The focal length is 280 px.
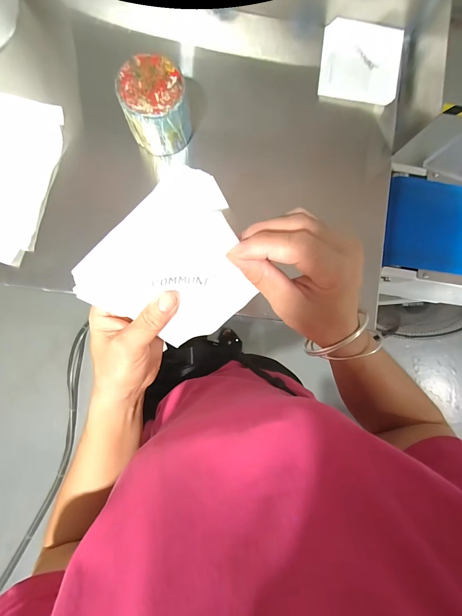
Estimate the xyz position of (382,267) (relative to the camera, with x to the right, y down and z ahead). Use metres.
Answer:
(0.255, -0.068, 0.470)

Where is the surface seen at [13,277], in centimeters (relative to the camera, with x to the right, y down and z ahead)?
(-33.4, -4.7, 42.9)

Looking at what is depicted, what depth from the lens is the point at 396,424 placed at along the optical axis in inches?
12.47

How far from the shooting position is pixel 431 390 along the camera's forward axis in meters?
1.341

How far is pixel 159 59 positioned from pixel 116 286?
33.9 cm

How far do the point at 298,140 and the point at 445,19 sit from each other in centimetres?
23.4

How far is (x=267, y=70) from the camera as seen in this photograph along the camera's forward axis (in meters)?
0.474

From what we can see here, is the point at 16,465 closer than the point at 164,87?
No

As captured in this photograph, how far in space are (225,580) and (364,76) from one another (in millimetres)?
642

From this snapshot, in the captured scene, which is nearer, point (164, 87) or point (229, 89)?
point (164, 87)

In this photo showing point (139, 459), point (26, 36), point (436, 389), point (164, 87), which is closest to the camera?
point (139, 459)

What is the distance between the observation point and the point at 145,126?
1.231 ft

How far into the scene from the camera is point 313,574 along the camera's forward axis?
0.142 m

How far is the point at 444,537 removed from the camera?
150 mm

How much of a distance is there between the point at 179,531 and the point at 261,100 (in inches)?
24.18

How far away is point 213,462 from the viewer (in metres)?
0.204

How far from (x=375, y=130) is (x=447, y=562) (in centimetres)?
56.2

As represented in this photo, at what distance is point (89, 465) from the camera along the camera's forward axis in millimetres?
273

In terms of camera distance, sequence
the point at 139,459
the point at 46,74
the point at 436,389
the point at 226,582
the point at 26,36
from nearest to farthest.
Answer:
1. the point at 226,582
2. the point at 139,459
3. the point at 26,36
4. the point at 46,74
5. the point at 436,389

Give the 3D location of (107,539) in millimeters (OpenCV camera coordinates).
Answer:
(-78, 146, 176)

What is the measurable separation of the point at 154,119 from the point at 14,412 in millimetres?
1570

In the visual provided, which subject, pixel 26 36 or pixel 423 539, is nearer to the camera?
pixel 423 539

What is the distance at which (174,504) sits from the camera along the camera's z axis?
0.600 feet
